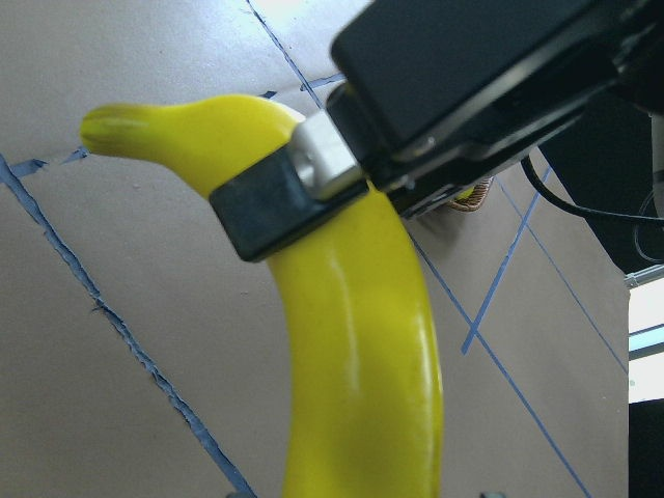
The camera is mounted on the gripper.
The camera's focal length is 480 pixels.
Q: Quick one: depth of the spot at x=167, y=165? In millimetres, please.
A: 165 millimetres
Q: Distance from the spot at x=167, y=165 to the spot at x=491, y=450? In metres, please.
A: 0.537 metres
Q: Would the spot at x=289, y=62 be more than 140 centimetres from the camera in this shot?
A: No
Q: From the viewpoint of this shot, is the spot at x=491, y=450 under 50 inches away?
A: Yes
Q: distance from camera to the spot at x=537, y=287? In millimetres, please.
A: 866 millimetres
